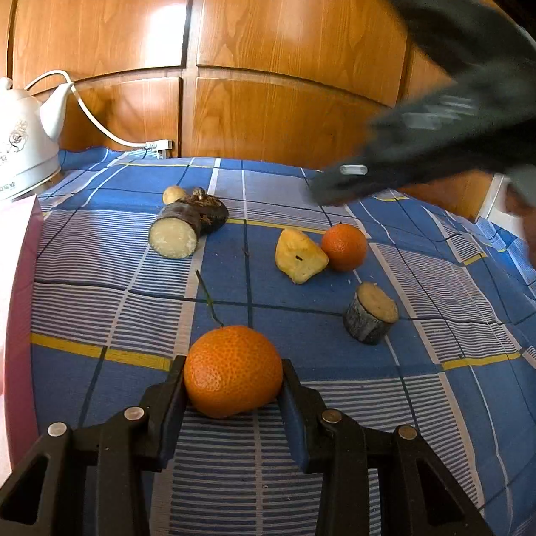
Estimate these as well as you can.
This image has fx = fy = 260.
**Question:** Quick check: width of the orange in cm? Roughly is fine.
**Answer:** Approximately 4 centimeters

**Question:** How long would a straight line from the orange at pixel (233,371) to the pink tray at pixel (21,340) be in cm? Roughly is fine.
**Answer:** Approximately 11 centimeters

